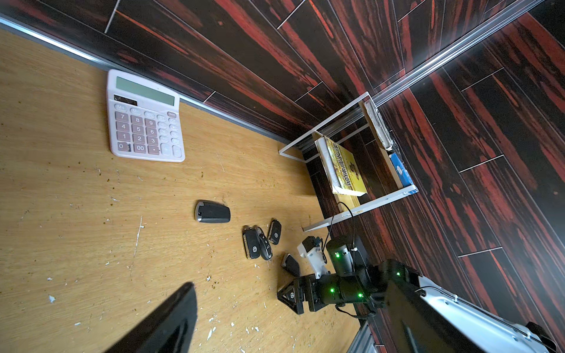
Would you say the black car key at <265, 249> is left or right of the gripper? Left
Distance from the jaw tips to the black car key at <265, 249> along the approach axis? 29.8 cm
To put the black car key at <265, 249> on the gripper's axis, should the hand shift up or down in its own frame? Down
